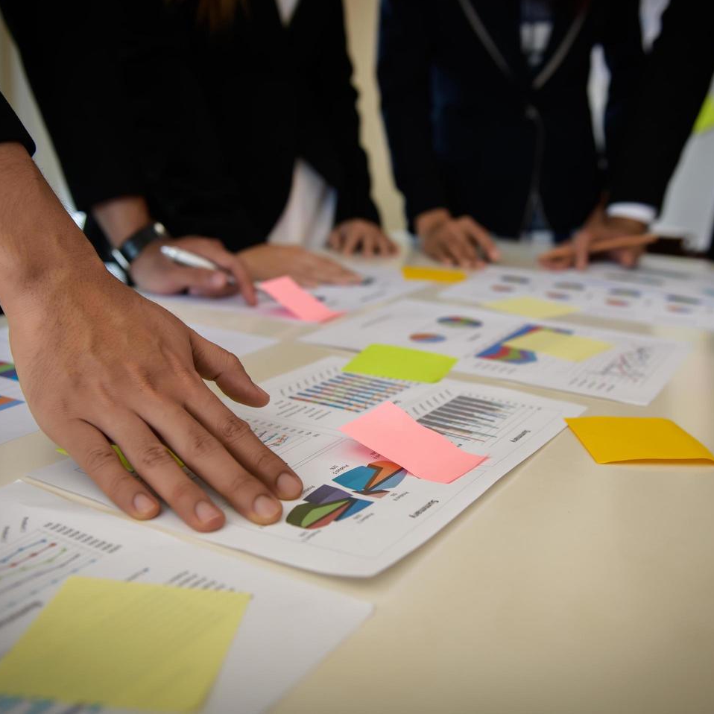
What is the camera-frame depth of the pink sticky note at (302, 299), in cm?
96.3
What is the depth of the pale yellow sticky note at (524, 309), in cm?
101.9
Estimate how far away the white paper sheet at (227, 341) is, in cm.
81.3
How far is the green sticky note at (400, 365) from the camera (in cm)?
72.8
